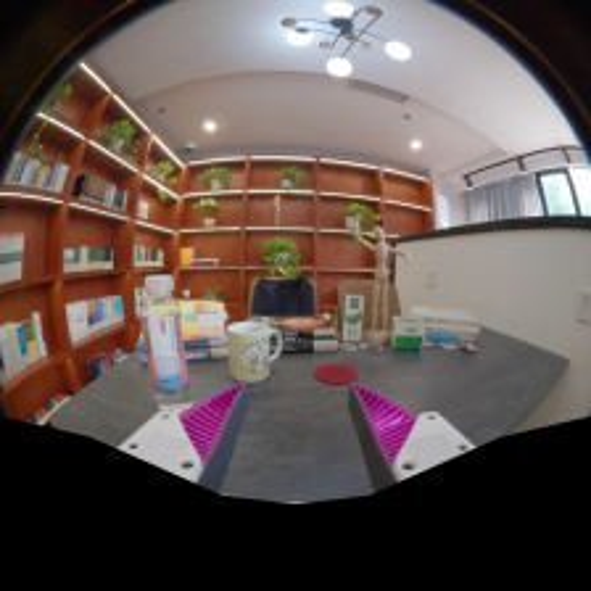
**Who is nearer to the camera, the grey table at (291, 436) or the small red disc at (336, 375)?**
grey table

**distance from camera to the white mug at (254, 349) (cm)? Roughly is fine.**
38

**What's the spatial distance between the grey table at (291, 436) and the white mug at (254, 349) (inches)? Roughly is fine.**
7

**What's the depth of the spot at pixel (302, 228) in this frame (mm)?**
2447

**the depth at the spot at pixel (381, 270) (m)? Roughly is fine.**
0.60

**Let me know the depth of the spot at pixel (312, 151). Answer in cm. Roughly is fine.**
243

